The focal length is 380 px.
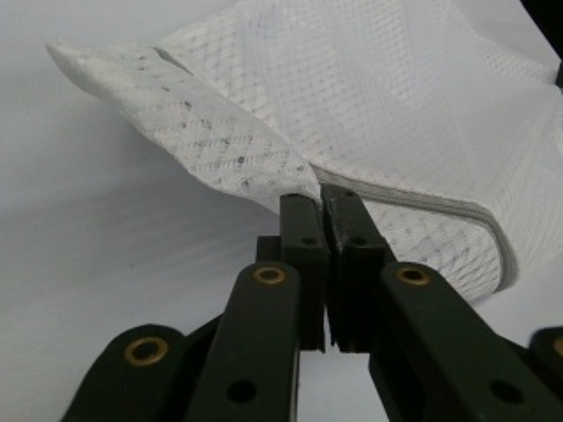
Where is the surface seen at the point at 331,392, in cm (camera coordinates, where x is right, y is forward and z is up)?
(2.0, 15.4, -7.4)

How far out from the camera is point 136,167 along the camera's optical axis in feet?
0.50

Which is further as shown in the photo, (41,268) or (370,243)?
(41,268)

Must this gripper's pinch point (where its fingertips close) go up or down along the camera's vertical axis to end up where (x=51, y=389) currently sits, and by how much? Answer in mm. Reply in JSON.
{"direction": "down", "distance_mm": 47}

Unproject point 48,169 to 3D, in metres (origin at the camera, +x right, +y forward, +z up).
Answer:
(-0.084, 0.135, 0.015)

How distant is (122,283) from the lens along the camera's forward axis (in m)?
0.13

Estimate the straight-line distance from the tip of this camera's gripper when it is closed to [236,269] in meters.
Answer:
0.05

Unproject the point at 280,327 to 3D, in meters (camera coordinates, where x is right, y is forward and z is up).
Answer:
(0.000, 0.061, -0.019)

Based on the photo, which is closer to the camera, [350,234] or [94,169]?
[350,234]

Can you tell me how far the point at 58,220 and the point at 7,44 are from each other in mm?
76

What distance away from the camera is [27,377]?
0.359 feet

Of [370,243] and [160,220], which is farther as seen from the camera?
[160,220]

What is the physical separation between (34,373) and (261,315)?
0.294 ft

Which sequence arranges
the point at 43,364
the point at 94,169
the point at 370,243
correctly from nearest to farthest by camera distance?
the point at 370,243 < the point at 43,364 < the point at 94,169

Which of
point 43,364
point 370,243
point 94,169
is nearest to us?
point 370,243

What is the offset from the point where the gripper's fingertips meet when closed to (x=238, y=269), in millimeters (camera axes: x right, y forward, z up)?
(-27, 43, -18)

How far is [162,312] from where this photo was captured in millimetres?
135

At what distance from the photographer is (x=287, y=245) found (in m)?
0.08

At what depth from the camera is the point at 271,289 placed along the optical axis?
0.07 m

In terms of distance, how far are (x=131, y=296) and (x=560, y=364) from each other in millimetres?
121

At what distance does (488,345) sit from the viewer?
55mm

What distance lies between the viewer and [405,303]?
0.07 meters

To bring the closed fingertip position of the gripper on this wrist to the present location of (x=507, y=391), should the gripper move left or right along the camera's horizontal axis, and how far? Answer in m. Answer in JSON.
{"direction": "right", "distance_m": 0.020}

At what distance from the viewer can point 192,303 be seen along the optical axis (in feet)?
0.46

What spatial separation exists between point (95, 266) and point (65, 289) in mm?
12

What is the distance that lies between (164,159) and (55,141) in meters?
0.04

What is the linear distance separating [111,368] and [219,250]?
0.333 feet
